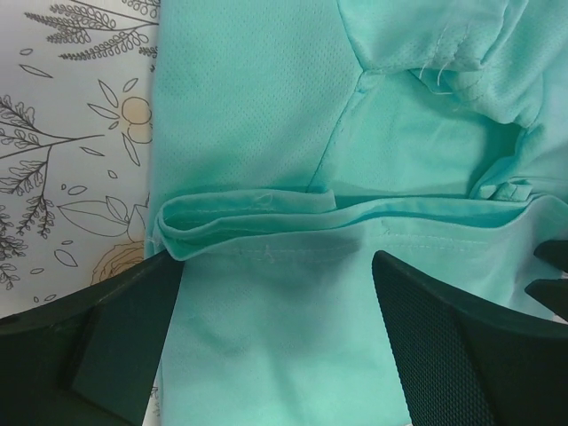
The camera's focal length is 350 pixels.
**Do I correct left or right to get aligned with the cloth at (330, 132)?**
right

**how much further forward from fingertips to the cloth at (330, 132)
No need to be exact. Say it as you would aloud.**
thirty-eight millimetres

